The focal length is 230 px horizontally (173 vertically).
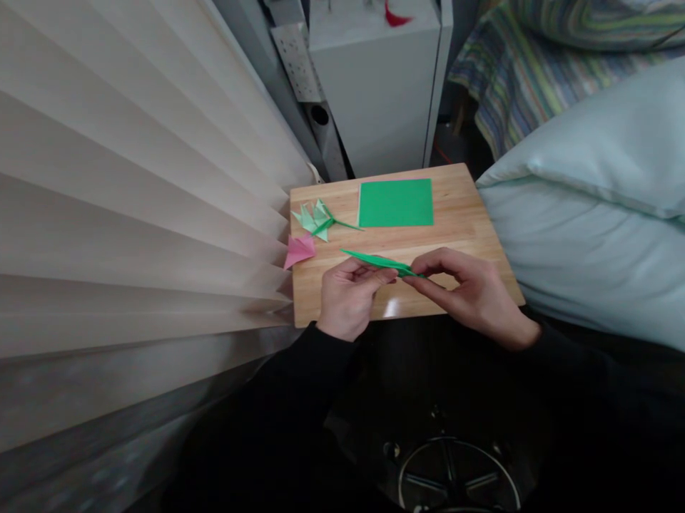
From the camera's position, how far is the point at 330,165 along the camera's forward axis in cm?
82.9

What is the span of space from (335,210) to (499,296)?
0.386 m

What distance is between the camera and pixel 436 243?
411 mm

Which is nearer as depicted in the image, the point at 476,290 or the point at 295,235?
the point at 476,290

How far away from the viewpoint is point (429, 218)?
0.435 meters

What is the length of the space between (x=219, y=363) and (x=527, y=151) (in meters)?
0.613

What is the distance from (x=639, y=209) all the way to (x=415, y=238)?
304 mm

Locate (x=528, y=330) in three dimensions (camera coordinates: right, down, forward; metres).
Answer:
(0.169, 0.089, 0.184)

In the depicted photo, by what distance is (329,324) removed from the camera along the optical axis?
232 millimetres

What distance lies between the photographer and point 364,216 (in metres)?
0.469

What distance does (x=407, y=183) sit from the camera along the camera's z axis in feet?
1.549

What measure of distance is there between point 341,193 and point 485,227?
1.028ft

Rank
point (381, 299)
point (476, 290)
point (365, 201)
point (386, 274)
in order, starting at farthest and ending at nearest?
point (365, 201), point (381, 299), point (386, 274), point (476, 290)

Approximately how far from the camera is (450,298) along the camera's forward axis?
0.202 metres

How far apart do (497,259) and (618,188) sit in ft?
0.628

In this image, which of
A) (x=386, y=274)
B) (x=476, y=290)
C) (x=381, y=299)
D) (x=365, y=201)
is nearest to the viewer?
(x=476, y=290)

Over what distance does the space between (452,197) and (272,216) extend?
366 millimetres

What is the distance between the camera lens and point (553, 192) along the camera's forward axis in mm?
330

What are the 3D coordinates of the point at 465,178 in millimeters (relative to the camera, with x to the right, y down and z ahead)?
(255, -216, 444)

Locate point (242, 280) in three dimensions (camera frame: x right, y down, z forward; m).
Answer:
(-0.151, 0.049, 0.371)

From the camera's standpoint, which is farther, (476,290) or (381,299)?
(381,299)

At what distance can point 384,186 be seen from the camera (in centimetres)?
48.3
